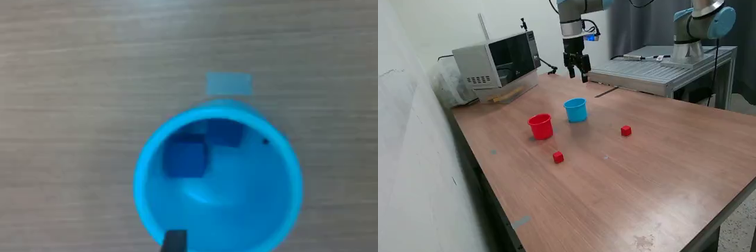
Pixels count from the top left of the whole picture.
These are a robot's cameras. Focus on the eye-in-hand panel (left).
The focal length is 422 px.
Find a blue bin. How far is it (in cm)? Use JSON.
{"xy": [284, 202], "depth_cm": 26.2}
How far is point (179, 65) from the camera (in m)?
0.312
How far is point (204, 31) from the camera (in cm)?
30.6
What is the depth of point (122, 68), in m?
0.314
